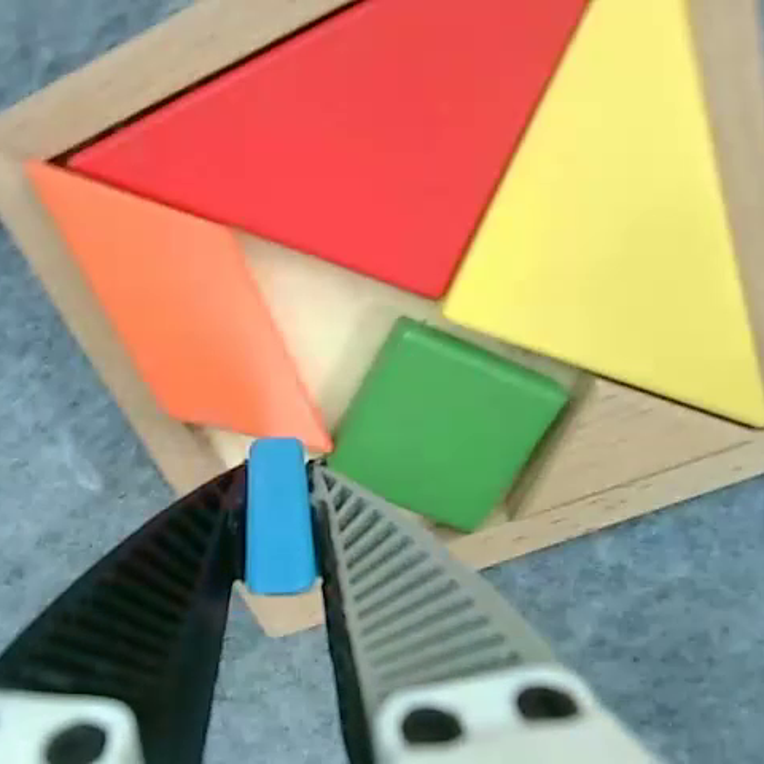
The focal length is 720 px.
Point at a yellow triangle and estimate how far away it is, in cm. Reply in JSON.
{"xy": [615, 239], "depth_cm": 11.9}
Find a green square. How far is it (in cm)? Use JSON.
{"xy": [448, 420], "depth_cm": 13.5}
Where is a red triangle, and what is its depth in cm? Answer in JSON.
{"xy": [376, 129], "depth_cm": 11.3}
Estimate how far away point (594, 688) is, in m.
0.177
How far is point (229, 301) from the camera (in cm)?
12.7
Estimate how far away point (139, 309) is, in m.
0.128
